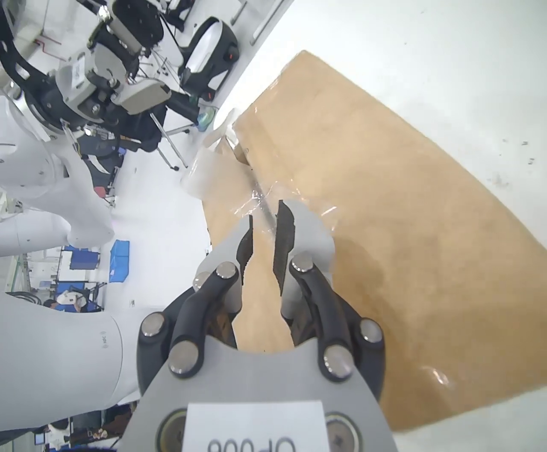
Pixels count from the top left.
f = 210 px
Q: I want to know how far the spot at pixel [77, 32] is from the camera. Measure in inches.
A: 159 inches
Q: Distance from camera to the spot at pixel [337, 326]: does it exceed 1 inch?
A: yes
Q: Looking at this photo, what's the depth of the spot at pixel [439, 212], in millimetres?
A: 107 millimetres
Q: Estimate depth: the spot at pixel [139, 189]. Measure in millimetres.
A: 3442 millimetres
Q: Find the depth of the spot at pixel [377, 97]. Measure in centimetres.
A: 30 centimetres
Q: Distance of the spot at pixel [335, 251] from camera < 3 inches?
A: no
